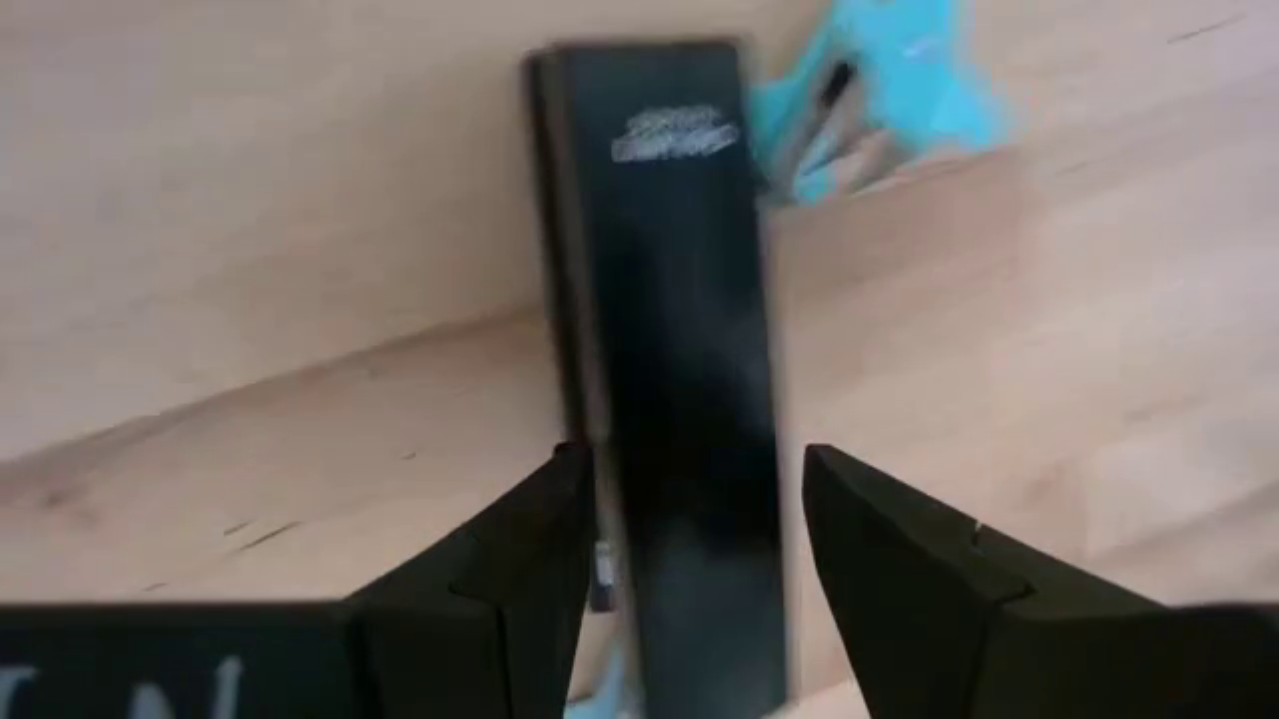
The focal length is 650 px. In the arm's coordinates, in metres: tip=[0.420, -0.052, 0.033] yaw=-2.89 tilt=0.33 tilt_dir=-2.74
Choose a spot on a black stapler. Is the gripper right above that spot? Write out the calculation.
Black stapler: pixel (670, 340)
Spot straight below the gripper: (704, 479)
Gap right in the image ≈ -0.008 m
Gap up in the image ≈ 0.026 m
Image right, in the arm's axes = (cos(yaw), sin(yaw)) = (cos(-2.89), sin(-2.89)) = (-0.969, -0.249)
Image up, in the arm's axes = (-sin(yaw), cos(yaw)) = (0.249, -0.969)
Move = gap right × image right + gap up × image up = -0.008 × (-0.969, -0.249) + 0.026 × (0.249, -0.969) = (0.014, -0.023) m
Goal = tip + move = (0.420, -0.052) + (0.014, -0.023) = (0.434, -0.075) m
Length of the move = √(0.014² + (-0.023)²) = 0.027 m
Lined up (within 0.02 m)? 0.027 ≥ 0.02, so no
